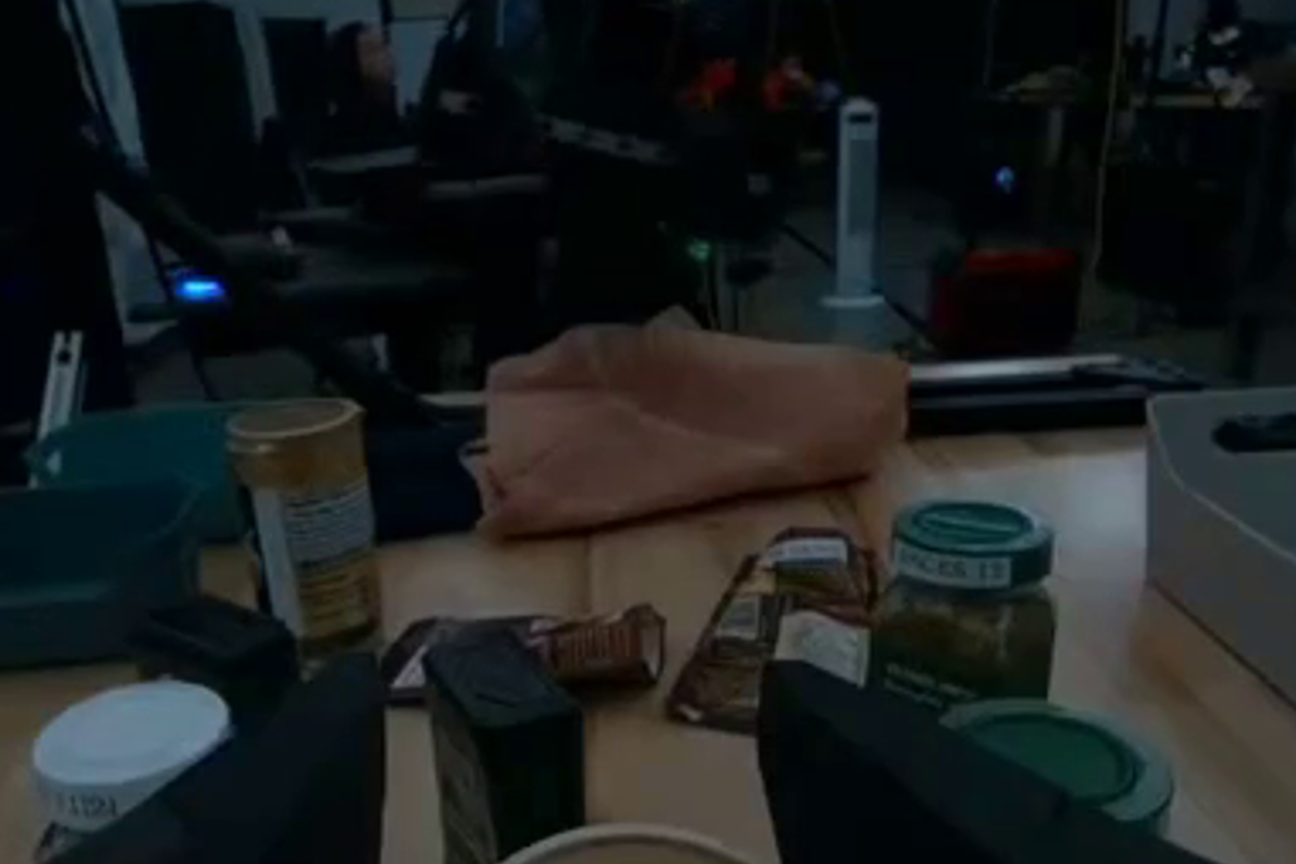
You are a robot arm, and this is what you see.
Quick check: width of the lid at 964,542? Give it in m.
0.042 meters
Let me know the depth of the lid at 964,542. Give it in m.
0.316 meters
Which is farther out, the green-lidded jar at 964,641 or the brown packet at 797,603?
the brown packet
